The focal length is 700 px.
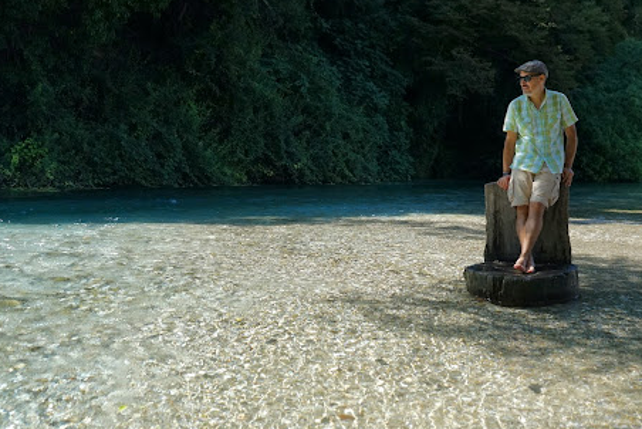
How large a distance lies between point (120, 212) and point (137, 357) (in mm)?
8006

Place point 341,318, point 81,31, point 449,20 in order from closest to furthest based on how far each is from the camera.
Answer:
point 341,318, point 81,31, point 449,20

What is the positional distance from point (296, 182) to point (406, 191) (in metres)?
3.81

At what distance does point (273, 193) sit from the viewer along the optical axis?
1724cm

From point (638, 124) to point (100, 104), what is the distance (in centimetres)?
2546

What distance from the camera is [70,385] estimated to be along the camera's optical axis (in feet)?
11.0

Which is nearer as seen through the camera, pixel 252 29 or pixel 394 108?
pixel 252 29

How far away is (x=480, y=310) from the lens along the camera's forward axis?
4976mm

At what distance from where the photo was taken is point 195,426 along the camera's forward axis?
9.62 ft

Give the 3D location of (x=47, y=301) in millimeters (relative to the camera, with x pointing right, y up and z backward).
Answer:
(-1875, -601, -4914)

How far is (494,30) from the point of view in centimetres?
2731

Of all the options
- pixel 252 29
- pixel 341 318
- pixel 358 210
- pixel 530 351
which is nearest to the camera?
pixel 530 351

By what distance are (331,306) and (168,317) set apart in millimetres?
1163

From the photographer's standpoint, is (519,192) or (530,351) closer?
(530,351)

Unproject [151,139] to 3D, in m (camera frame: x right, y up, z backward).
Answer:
(-4.50, 1.98, -18.94)

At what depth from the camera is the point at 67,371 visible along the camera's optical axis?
11.6 feet

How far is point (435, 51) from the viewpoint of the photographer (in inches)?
1090

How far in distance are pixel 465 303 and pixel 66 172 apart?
45.0 ft

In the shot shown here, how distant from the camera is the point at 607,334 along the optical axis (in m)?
4.33

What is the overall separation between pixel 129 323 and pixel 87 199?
9930 millimetres

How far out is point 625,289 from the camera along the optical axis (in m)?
5.78

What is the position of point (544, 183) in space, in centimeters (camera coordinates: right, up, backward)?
(174, 24, -538)

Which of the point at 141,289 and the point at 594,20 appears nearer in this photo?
the point at 141,289
